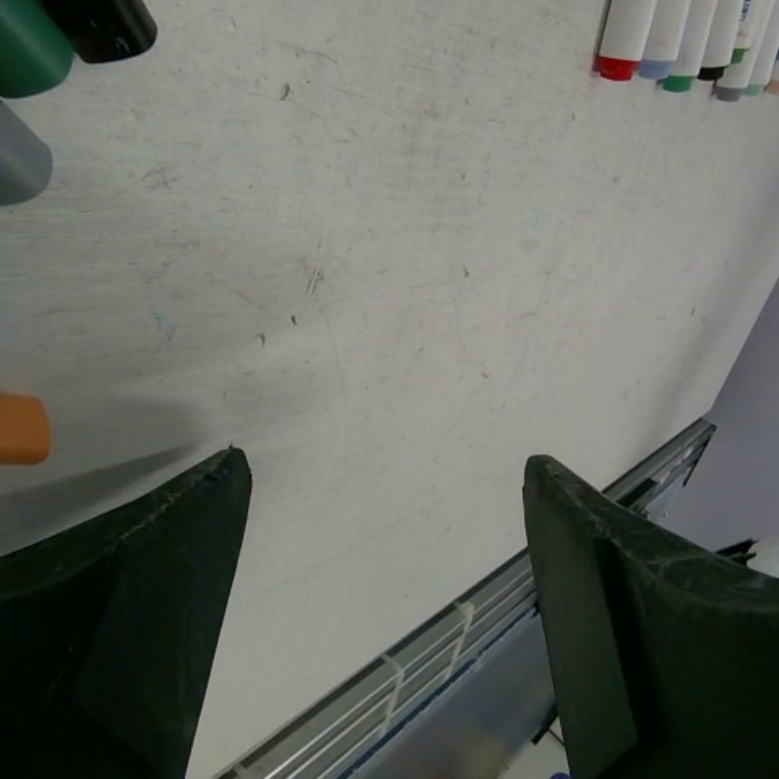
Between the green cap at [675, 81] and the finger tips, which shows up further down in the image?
The finger tips.
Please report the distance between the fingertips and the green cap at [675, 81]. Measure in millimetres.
196 millimetres.
